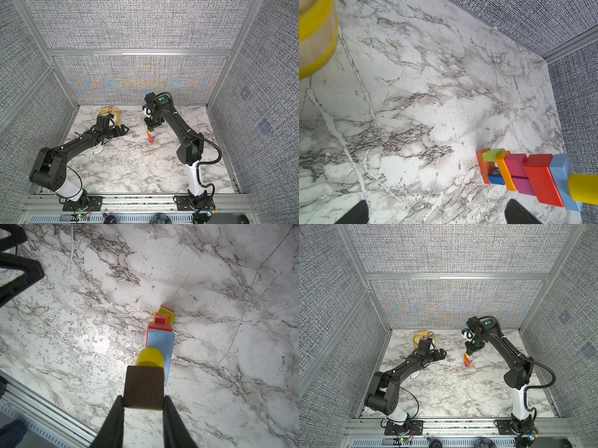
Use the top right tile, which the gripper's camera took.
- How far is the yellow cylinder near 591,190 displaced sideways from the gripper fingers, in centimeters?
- Right by 16.9 centimeters
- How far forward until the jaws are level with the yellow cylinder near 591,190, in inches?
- 1.7 inches
